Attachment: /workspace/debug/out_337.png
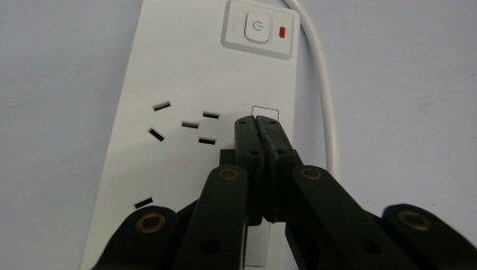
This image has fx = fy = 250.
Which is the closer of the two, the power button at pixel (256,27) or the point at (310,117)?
power button at pixel (256,27)
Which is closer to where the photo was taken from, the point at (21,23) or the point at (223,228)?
point at (223,228)
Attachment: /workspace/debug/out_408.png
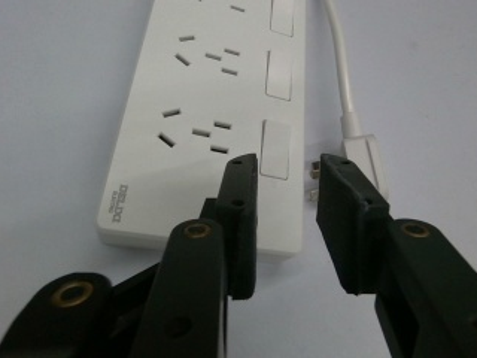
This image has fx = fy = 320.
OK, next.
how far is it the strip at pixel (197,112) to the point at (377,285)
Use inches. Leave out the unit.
4.3
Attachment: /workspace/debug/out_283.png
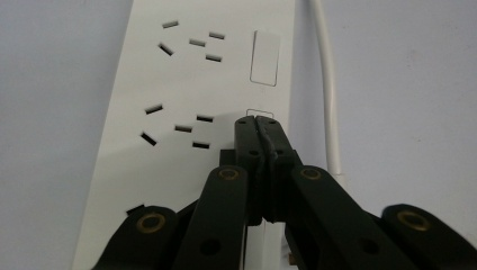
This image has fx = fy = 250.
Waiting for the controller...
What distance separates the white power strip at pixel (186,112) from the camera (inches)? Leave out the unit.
4.5
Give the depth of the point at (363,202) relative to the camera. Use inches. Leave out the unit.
6.1
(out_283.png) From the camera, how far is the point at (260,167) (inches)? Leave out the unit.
3.2
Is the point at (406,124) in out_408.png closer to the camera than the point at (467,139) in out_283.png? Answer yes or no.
No
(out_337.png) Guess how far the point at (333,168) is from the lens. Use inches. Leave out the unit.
5.1
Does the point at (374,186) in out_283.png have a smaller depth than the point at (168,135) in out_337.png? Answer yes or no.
No
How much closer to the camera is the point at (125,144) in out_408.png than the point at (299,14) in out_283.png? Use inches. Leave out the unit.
1.2
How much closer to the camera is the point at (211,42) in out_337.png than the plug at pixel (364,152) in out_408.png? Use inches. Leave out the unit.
1.3
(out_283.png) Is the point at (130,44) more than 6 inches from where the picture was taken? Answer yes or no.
No
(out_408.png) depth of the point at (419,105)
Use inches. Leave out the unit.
9.1
